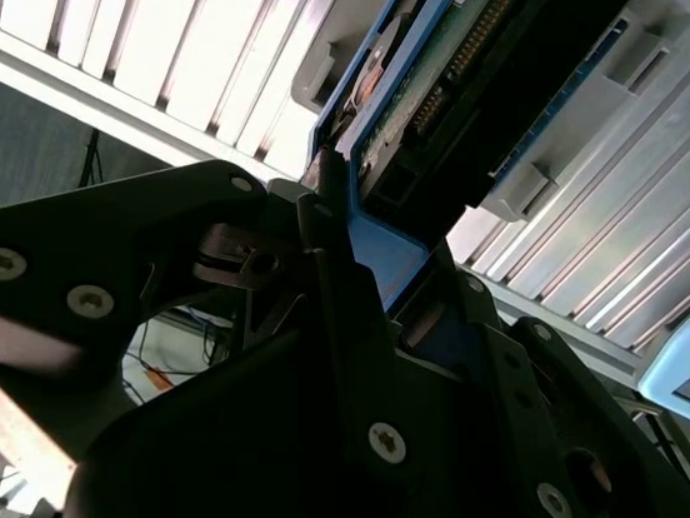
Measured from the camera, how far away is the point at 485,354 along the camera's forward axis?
0.10 m

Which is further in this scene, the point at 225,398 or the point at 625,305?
the point at 625,305

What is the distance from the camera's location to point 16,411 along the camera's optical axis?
65mm

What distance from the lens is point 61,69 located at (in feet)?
1.11

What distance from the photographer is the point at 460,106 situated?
0.381 ft

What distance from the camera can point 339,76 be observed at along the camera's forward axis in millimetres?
332

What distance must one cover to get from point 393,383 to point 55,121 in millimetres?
1359

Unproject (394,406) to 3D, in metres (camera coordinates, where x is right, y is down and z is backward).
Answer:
(0.007, 0.022, -0.075)

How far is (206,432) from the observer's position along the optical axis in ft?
0.21

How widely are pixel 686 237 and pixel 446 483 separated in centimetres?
43.7

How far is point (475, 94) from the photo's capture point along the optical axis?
114mm

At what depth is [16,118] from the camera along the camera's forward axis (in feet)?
3.86

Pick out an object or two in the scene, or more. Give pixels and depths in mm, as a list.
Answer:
- disk (475, 55): 111 mm

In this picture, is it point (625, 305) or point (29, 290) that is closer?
point (29, 290)

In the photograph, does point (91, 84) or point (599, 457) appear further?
point (91, 84)

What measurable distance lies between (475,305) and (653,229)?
367 millimetres

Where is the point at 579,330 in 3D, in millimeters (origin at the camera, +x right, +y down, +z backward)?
(220, 67, -470)

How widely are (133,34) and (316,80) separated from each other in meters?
0.13
